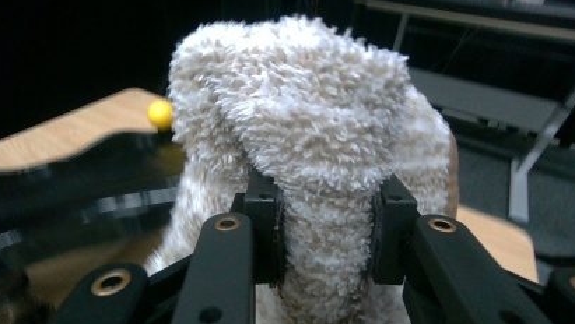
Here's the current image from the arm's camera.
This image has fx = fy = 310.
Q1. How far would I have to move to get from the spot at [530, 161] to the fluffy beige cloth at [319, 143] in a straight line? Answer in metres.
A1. 1.791

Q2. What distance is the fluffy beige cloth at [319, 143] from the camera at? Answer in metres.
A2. 0.084

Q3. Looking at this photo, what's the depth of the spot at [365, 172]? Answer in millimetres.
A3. 85

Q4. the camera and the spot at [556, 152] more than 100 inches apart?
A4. nope

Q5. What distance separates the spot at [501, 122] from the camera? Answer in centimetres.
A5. 148.5

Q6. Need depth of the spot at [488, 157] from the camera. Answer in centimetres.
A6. 165.3

